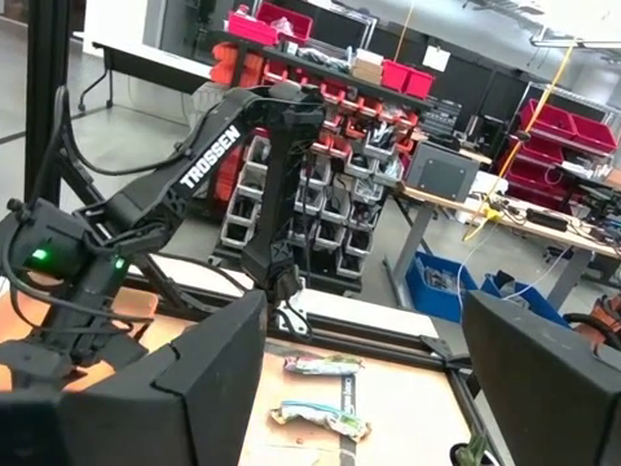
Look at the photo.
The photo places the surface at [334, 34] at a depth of 4.26 meters.
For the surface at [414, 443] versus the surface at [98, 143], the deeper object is the surface at [98, 143].
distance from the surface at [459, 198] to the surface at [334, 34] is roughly 2.71 meters
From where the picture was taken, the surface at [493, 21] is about 4.94 meters away.
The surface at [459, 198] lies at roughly 2.36 meters from the camera.
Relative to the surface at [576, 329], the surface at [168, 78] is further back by 1.89 meters.
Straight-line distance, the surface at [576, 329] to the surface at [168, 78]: 4.43 meters.
